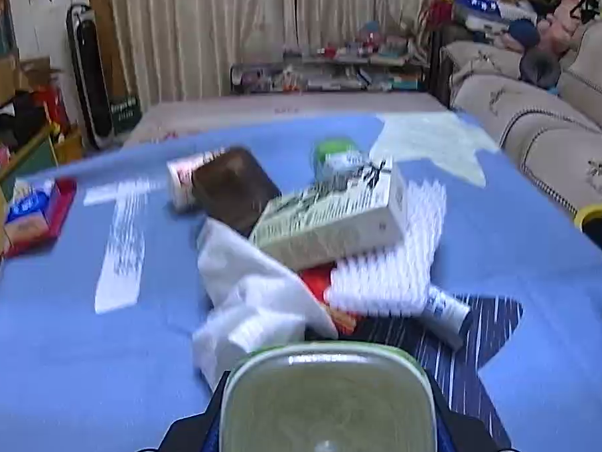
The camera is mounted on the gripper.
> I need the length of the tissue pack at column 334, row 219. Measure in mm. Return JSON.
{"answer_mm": 106}
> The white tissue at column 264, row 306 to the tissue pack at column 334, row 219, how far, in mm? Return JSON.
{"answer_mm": 69}
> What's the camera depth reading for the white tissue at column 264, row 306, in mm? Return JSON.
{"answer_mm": 237}
